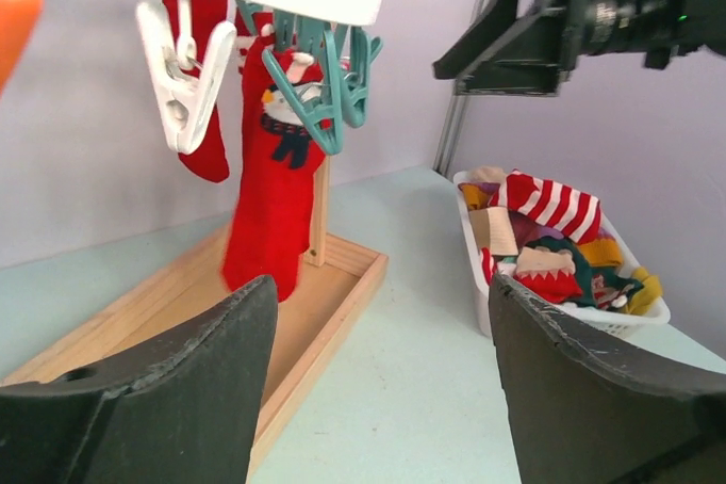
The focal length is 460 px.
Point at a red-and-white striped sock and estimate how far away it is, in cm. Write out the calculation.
Position in the image: (562, 207)
Edges: (502, 183), (600, 226)
Span in pixels = sqrt((600 - 502)^2 + (226 - 183)^2) = 107 px
True span: about 15.7 cm
Distance from the camera = focal length * true span / span in pixels = 460 * 15.7 / 107 = 67.5 cm
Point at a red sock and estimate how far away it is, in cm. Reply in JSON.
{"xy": [283, 156], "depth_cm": 40.1}
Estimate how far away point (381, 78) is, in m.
0.846
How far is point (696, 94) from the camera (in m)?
0.690
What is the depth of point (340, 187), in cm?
91.8
